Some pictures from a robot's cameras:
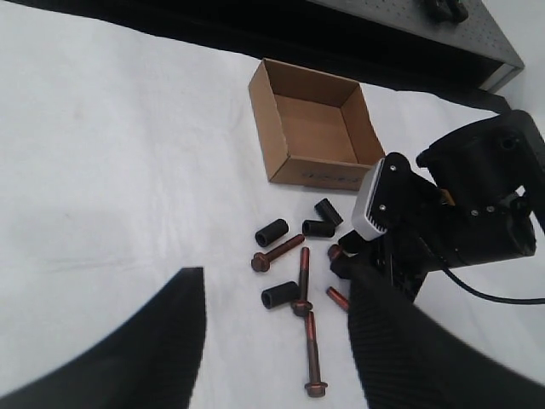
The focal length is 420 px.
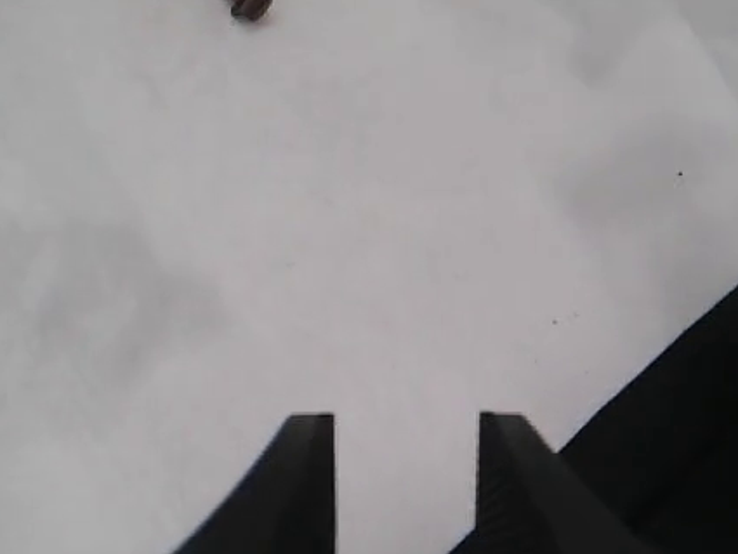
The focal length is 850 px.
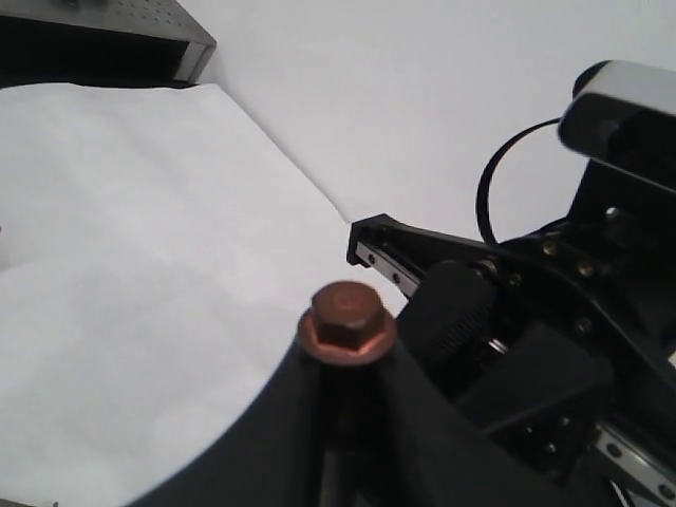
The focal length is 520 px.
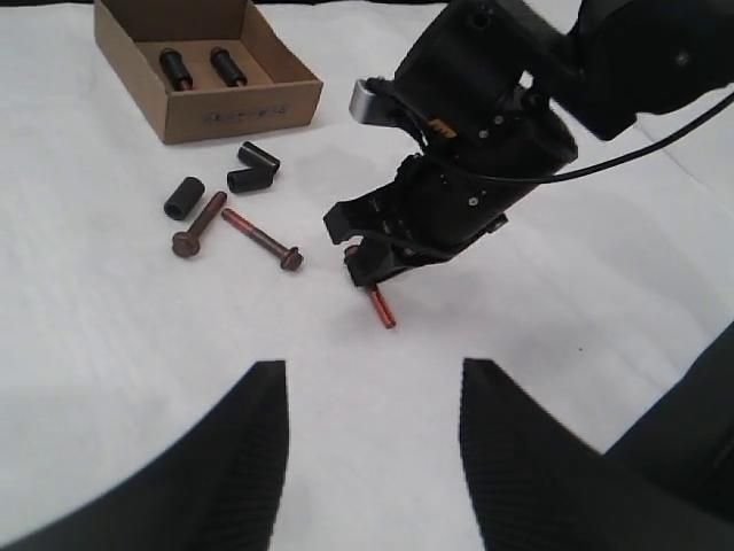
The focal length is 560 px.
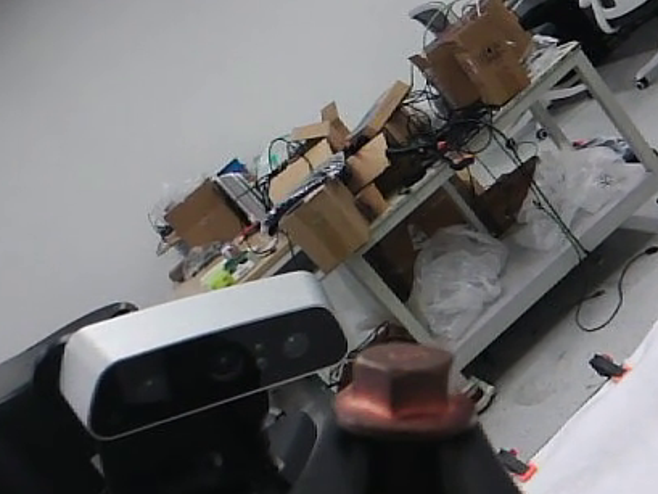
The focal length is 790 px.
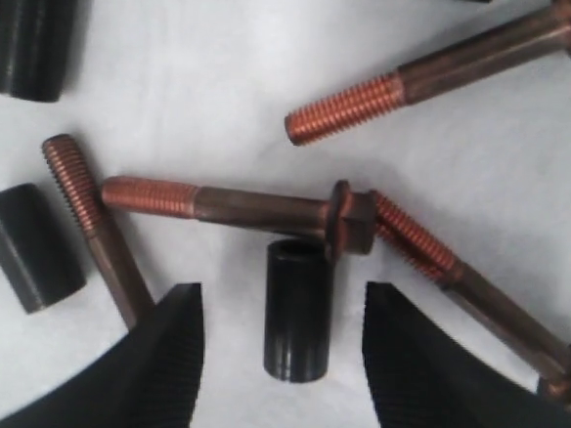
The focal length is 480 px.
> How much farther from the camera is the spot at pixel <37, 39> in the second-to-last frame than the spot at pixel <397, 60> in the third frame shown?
313.2 cm
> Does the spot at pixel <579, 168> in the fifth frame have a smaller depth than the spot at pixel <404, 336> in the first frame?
nope
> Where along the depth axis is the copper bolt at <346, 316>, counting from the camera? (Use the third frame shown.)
9.5 cm
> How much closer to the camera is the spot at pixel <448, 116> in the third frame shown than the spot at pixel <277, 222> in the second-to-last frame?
172.1 cm
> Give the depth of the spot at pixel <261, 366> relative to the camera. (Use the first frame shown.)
36.3 cm
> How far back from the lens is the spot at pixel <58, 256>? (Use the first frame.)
33.7 cm
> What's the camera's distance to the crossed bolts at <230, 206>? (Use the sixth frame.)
11.4 cm
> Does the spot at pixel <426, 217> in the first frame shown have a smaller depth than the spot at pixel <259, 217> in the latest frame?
nope
